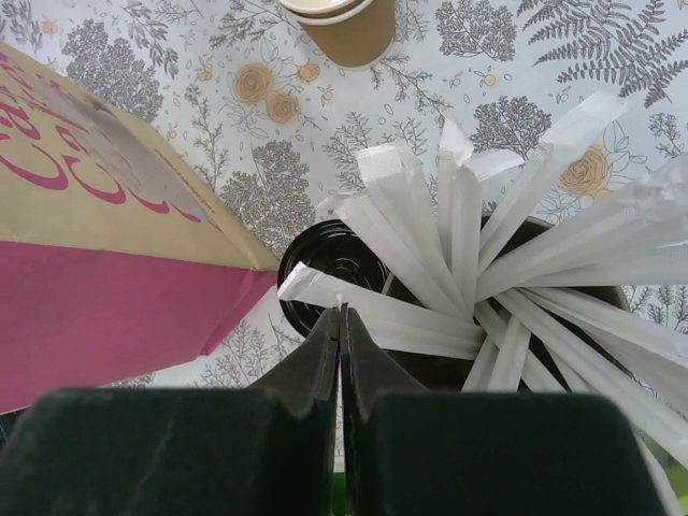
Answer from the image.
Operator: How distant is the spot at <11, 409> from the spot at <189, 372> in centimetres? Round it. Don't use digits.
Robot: Nineteen centimetres.
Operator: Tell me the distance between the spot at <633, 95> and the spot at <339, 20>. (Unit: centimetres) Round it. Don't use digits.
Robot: Twenty-two centimetres.
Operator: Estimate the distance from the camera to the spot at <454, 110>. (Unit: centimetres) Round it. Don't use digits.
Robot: Thirty-four centimetres.
